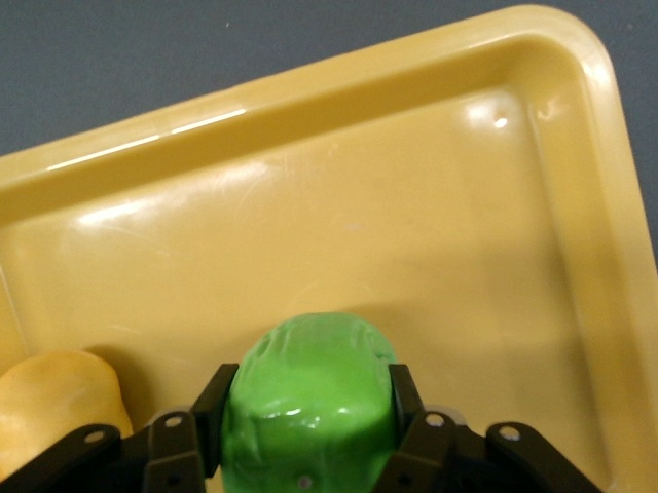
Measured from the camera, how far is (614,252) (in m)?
0.17

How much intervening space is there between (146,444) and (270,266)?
0.10 meters

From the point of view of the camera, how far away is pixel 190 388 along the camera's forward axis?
207 mm

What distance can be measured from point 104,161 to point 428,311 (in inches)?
6.65

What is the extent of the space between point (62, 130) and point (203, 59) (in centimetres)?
8.1

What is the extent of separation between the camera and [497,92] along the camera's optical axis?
191 mm

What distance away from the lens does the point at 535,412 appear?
0.20 metres

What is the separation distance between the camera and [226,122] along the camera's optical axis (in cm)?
17.4

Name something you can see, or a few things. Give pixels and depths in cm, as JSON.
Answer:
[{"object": "tray floor", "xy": [411, 205], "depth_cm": 19.6}, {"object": "potato", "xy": [58, 402], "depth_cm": 15.9}, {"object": "apple", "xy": [308, 406], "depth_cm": 12.0}]

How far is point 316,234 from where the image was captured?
199 millimetres

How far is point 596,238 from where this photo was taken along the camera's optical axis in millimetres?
177

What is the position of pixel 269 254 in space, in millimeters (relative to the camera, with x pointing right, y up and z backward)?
(-31, -3, -200)

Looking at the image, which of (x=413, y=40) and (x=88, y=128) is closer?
(x=413, y=40)

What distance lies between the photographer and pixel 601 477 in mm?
202

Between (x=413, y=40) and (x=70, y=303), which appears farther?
(x=70, y=303)

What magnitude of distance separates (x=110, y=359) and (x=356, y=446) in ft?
0.50

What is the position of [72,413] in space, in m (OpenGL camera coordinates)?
(-0.105, -0.067, -0.160)

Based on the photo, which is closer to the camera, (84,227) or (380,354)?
(380,354)
